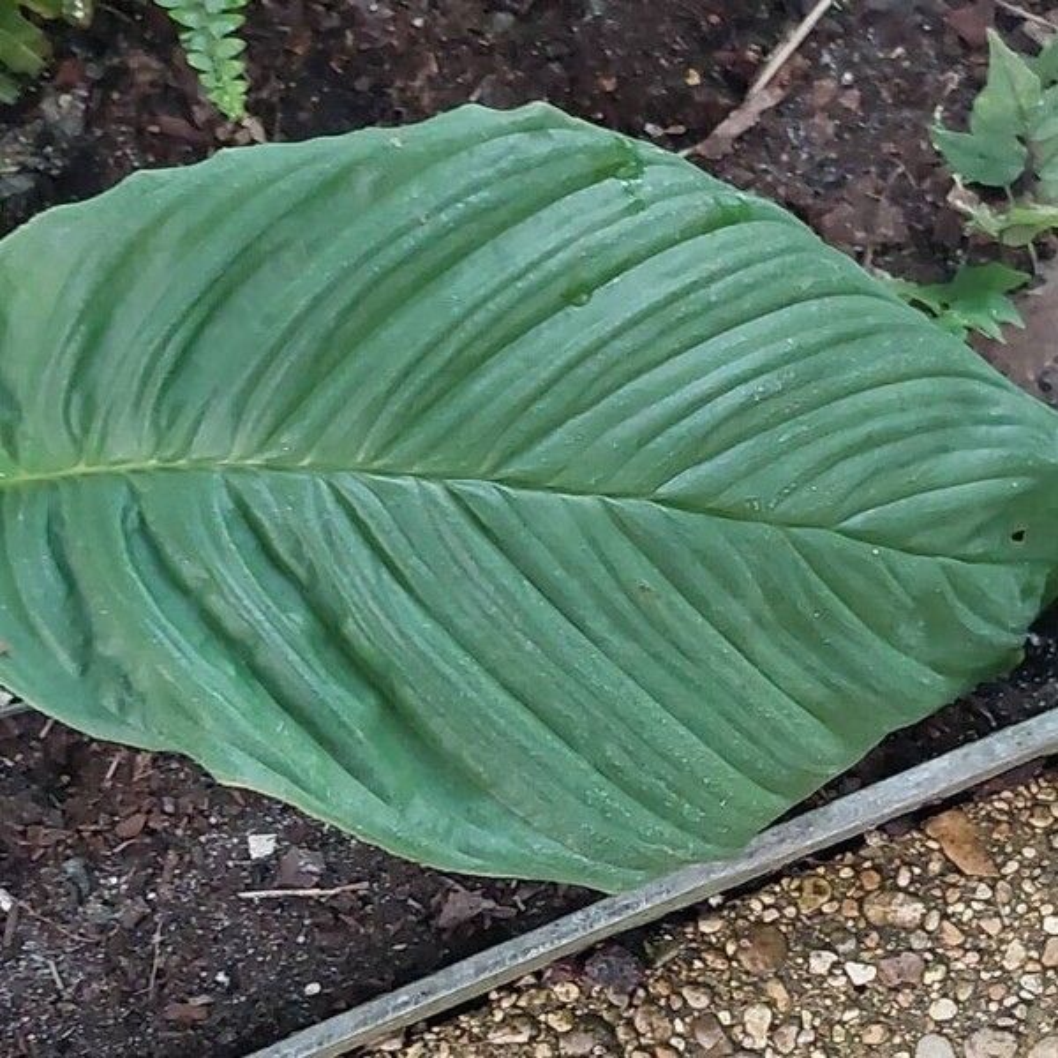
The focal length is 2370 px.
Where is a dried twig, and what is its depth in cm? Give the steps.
Pixel: (304, 891)
Edges: (238, 896), (369, 887)
Size in pixels = √((369 - 238)² + (896 - 887)²) = 131 px
Actual size ≈ 4.2 cm
Distance from the camera = focal length · actual size / size in pixels = 2370 · 4.2 / 131 = 76.0 cm
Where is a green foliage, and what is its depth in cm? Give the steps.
Pixel: (968, 298)
Edges: (893, 288), (1027, 283)
Size in pixels = √((1027 - 893)² + (288 - 283)²) = 134 px
Actual size ≈ 4.1 cm
Distance from the camera = focal length · actual size / size in pixels = 2370 · 4.1 / 134 = 72.5 cm
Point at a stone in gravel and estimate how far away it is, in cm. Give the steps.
Pixel: (961, 843)
Edges: (938, 815), (991, 877)
Size in pixels = √((991 - 938)² + (877 - 815)²) = 82 px
Actual size ≈ 2.7 cm
Distance from the camera = focal length · actual size / size in pixels = 2370 · 2.7 / 82 = 78.0 cm
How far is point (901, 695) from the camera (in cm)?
63.7
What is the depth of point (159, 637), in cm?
59.1
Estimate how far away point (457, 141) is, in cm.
59.5
